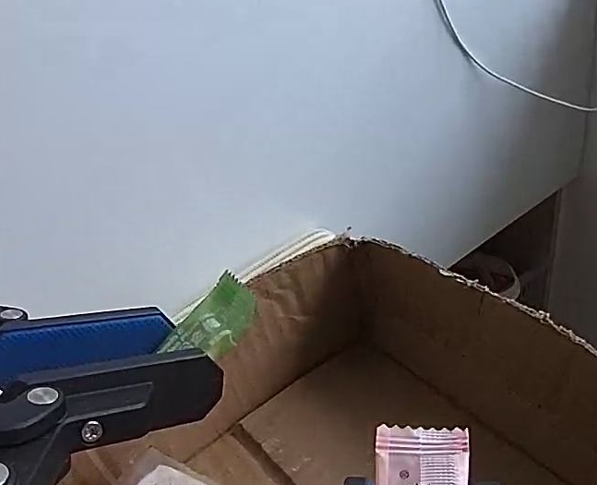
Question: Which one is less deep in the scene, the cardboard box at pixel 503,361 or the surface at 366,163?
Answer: Going with the cardboard box at pixel 503,361.

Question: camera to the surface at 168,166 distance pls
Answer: 12.3 inches or so.

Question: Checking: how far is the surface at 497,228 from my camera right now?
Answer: It's 22.0 inches away.

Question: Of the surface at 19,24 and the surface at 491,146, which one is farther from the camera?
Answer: The surface at 491,146 sits farther back.

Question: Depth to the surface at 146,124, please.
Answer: Around 11.6 inches.

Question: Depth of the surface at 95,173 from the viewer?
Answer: I'd estimate 11.3 inches.

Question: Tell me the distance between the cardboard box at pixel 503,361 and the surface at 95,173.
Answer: I'd say 8.7 inches.

